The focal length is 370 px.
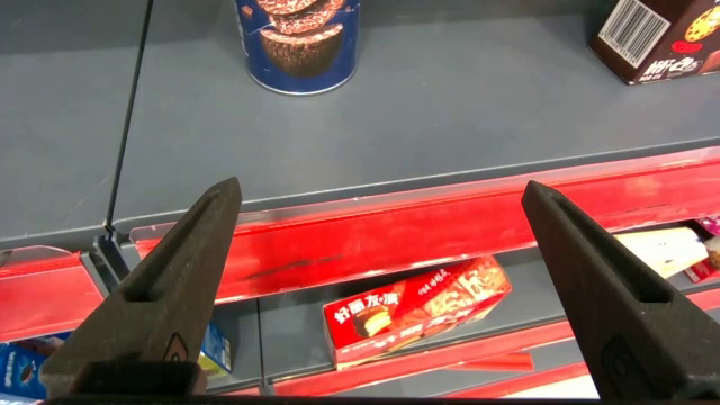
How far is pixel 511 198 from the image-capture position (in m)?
0.184

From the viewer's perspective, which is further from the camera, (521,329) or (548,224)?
(521,329)

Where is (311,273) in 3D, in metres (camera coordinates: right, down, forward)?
(-0.023, 0.036, 0.184)

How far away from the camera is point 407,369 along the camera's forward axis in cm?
51.1

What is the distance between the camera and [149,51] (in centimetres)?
22.4

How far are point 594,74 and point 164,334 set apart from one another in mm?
262

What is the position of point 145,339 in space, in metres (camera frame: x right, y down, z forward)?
(-0.038, 0.025, 0.065)

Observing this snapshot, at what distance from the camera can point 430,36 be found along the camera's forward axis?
0.243 metres

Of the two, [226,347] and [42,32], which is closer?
[42,32]

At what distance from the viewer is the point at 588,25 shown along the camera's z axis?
0.836 feet

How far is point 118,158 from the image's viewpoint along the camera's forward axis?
0.590 feet

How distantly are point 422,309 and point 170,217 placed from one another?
0.338m

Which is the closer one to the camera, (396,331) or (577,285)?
(577,285)

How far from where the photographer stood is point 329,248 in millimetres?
178

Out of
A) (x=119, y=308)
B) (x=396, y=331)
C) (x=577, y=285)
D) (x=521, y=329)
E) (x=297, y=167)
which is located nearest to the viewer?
(x=119, y=308)

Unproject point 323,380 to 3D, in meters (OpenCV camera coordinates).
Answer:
(-0.047, 0.245, 0.498)

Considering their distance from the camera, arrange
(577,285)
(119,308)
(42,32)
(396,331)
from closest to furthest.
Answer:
(119,308), (577,285), (42,32), (396,331)

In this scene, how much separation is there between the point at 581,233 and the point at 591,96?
0.525ft

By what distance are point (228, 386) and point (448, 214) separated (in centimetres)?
44.6

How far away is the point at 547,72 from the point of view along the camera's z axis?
22.5 centimetres

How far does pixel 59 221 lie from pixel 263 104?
0.110 meters

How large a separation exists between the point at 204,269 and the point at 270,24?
13.2 centimetres

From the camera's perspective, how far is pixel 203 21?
0.242m
